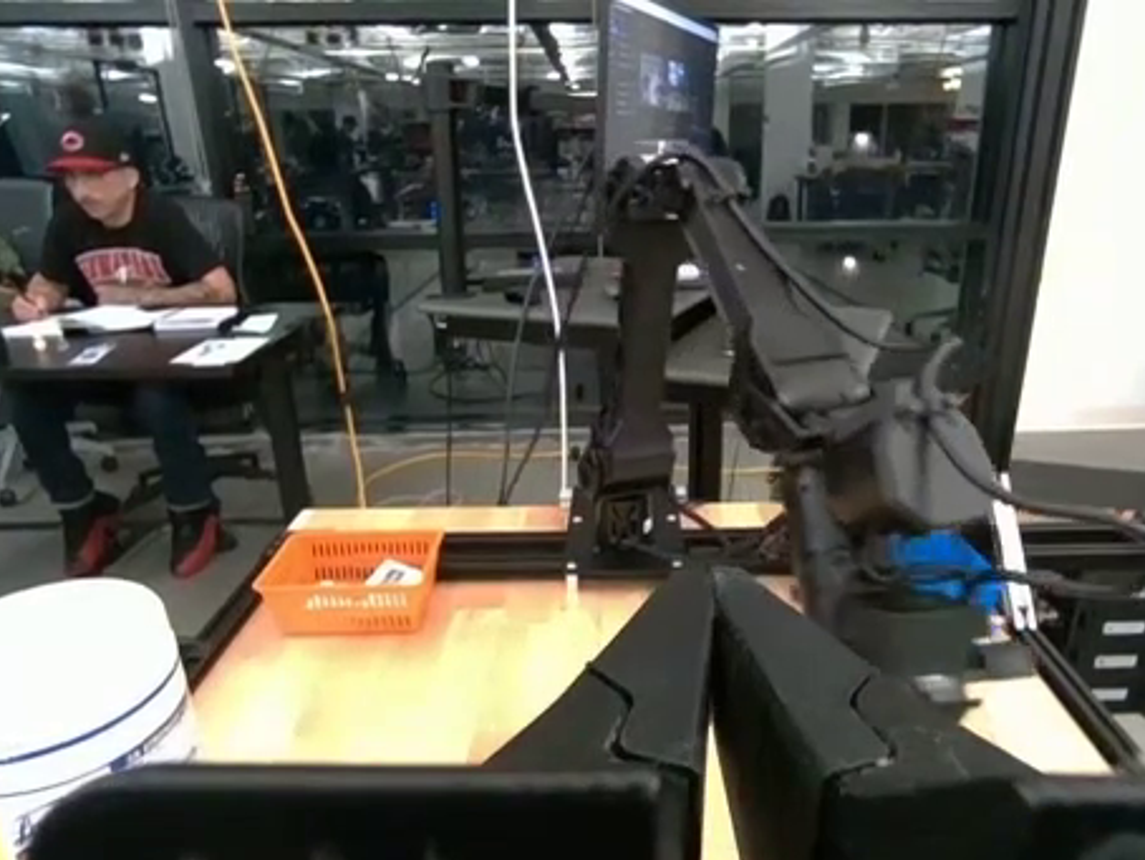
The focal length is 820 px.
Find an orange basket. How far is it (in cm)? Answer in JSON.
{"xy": [311, 588], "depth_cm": 73.5}
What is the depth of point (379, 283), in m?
3.330
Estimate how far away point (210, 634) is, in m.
0.720
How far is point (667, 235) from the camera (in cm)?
66.1
